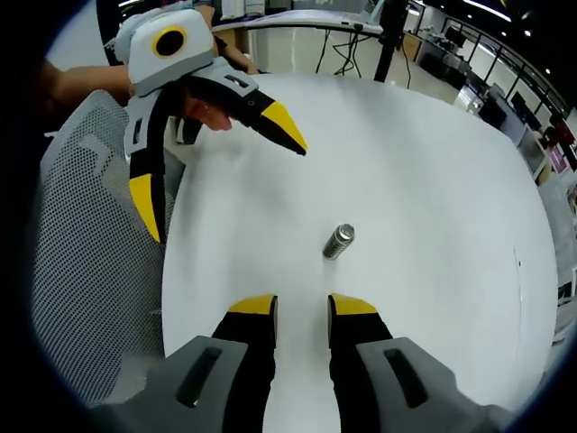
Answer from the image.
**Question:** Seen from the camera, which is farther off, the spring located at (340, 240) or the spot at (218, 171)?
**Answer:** The spot at (218, 171) is deeper.

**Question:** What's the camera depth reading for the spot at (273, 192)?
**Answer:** The depth is 210 mm.

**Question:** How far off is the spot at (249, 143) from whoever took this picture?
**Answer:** The spot at (249, 143) sits about 246 mm away.

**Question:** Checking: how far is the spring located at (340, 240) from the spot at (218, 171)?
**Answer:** It's about 173 mm.

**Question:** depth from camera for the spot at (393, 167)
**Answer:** Depth: 234 mm.

